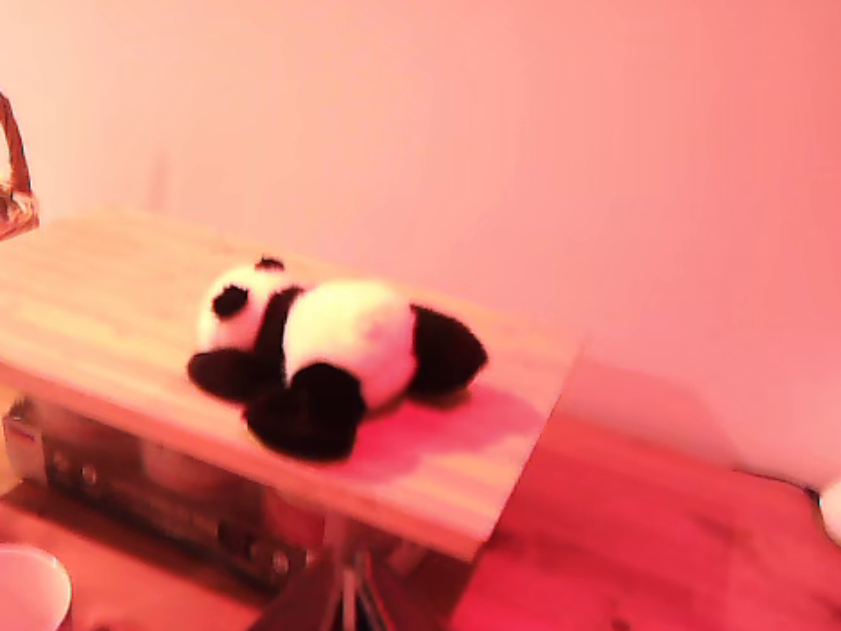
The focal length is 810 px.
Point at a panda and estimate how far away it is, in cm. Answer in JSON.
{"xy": [312, 359], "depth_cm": 46.7}
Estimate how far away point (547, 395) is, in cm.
55.3
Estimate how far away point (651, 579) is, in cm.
61.8
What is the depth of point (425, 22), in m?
0.717
